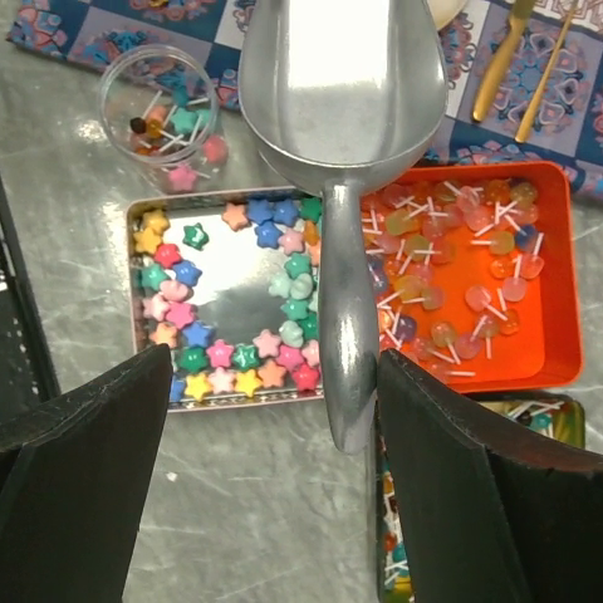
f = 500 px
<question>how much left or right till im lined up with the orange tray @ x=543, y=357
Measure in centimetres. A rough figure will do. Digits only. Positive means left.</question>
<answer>-23</answer>
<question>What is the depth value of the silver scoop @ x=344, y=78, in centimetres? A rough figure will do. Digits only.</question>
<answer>21</answer>
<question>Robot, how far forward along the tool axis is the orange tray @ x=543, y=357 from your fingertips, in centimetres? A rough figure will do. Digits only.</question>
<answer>16</answer>
